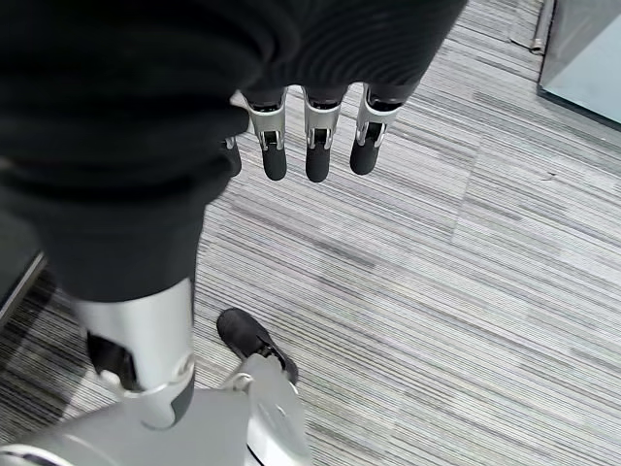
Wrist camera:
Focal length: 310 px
[request] how much further is the spot at pixel x=322, y=312 than the spot at pixel x=84, y=416 from the cam
Report lengths in centimeters. Format: JSON
[reply] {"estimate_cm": 44.5}
[request] What's the spatial distance between the spot at pixel x=84, y=416 and the spot at pixel x=491, y=77? Report lengths in centimeters. Format: JSON
[reply] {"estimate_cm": 93.7}
[request] Estimate depth: the spot at pixel x=608, y=210. Report lengths in centimeters. Format: JSON
[reply] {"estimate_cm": 64.0}
[request] The spot at pixel x=190, y=226 is how far from the camera? Report lengths in centimeters. Format: JSON
[reply] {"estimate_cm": 6.1}
[request] Estimate the distance between the camera and the spot at pixel x=22, y=269. Report lengths in centimeters. Format: JSON
[reply] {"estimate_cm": 33.4}
[request] Checking: how far is the spot at pixel x=608, y=210 from the spot at pixel x=22, y=269? Report lengths in centimeters. Format: JSON
[reply] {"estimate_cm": 101.6}
[request] whether the spot at pixel x=529, y=306 is farther from the viewer than the spot at pixel x=491, y=77
Format: JSON
[reply] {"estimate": false}
[request] Between the spot at pixel x=190, y=226 and the spot at pixel x=529, y=306, how far is it? Report lengths in centimeters. Format: JSON
[reply] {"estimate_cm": 70.9}
